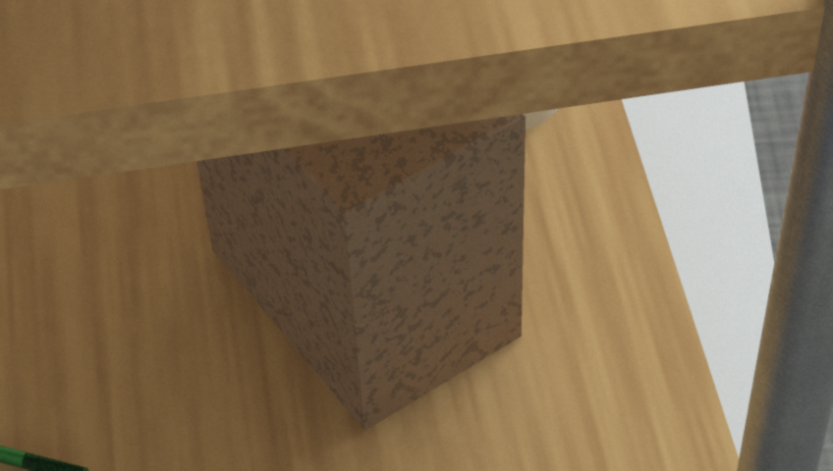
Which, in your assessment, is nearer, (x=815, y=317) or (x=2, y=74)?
(x=2, y=74)

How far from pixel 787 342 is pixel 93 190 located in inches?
10.16

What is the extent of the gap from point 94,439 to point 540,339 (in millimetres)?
135

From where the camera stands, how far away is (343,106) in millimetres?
375

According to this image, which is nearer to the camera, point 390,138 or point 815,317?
point 815,317

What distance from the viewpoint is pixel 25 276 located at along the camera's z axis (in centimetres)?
59.9

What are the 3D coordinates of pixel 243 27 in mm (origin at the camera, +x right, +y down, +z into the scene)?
(-34, -41, 377)

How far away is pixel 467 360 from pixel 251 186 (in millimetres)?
85

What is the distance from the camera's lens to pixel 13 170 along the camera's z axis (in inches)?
14.68

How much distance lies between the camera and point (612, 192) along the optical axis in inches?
24.14

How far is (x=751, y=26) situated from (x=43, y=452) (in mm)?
271

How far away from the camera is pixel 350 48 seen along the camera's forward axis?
1.223 feet

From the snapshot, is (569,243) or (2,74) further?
(569,243)

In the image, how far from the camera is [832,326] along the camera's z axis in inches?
17.44

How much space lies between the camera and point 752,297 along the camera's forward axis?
607 millimetres

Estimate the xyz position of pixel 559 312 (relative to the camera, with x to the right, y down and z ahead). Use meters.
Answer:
(0.043, 0.023, 0.584)

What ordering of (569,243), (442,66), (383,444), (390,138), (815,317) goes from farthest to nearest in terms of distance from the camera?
(569,243) > (383,444) > (390,138) > (815,317) > (442,66)

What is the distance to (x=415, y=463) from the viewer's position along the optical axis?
1.808 ft

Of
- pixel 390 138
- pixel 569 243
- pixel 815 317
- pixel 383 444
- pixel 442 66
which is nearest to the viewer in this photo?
pixel 442 66

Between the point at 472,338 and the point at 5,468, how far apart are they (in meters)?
0.14

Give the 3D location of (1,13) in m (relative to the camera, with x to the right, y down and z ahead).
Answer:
(-0.082, -0.044, 0.382)

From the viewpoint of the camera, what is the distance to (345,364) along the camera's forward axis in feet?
1.78

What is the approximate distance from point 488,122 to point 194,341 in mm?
132
